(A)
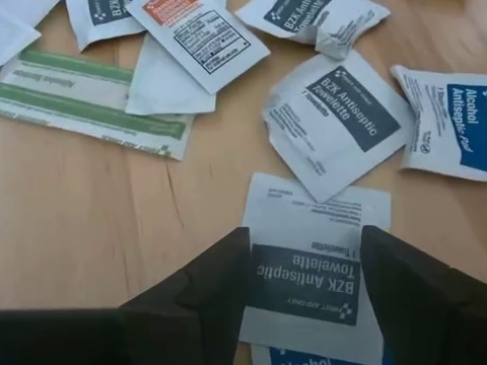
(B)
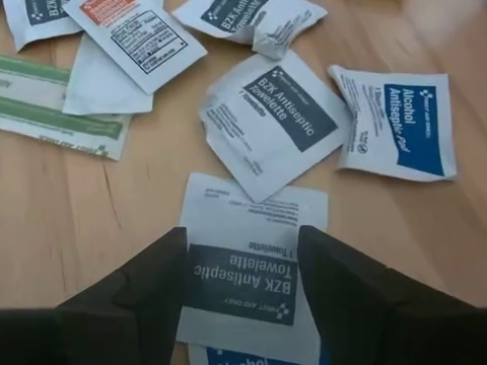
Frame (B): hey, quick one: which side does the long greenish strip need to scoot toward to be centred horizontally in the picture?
right
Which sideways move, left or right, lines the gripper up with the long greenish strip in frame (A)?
left
